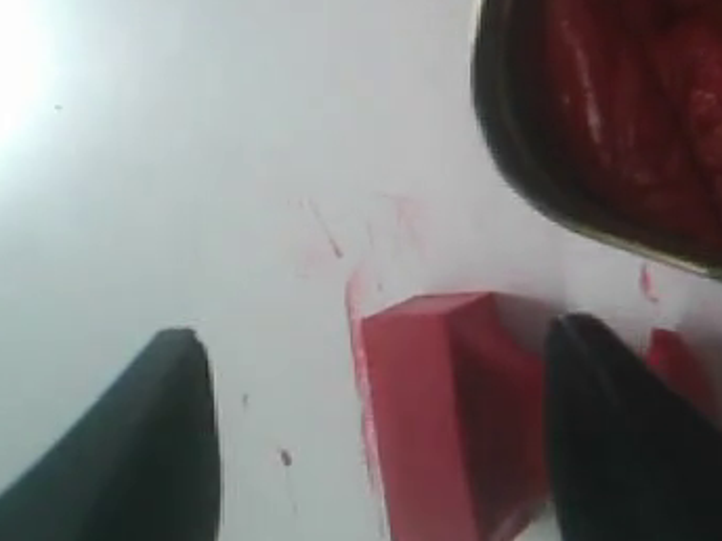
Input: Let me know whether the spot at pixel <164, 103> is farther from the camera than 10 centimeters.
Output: Yes
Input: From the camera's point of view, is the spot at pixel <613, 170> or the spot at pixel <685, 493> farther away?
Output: spot at pixel <613, 170>
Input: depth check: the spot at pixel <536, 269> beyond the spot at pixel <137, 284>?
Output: No
